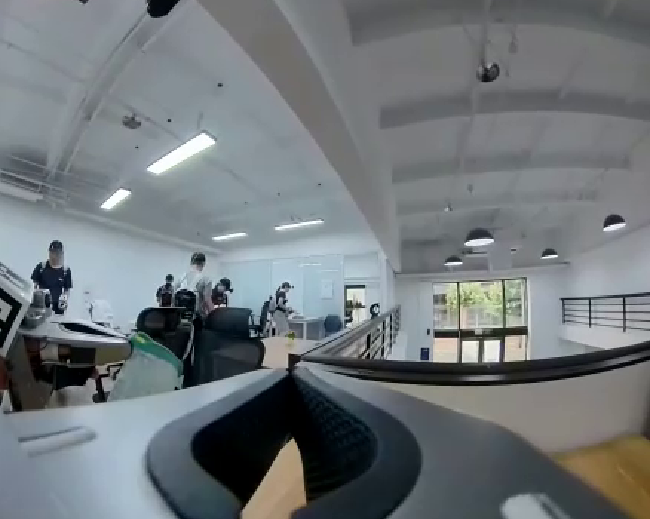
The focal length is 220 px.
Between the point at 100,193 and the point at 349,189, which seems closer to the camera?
the point at 349,189

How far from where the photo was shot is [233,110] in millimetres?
2614

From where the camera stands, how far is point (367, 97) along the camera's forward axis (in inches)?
101.31

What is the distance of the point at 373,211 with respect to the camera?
2457 millimetres

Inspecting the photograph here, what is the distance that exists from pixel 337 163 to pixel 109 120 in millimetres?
3624

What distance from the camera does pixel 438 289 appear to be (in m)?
6.761

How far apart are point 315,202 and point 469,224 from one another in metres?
4.449

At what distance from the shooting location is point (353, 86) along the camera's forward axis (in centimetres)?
240.1

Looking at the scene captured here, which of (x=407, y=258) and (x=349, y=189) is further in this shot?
(x=407, y=258)

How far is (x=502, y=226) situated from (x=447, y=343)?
12.627 feet

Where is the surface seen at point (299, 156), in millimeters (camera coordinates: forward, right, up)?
(3816, -437, 1864)

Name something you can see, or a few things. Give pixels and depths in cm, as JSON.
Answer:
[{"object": "pouch", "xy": [144, 368], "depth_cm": 19.2}]

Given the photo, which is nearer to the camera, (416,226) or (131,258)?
(131,258)

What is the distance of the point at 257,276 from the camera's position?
243.88 inches

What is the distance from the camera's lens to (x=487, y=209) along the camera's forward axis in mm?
5139

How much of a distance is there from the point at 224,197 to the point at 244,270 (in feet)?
7.319

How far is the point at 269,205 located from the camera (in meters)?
5.738

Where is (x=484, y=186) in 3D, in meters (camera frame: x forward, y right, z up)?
(4.340, 3.509, 1.586)
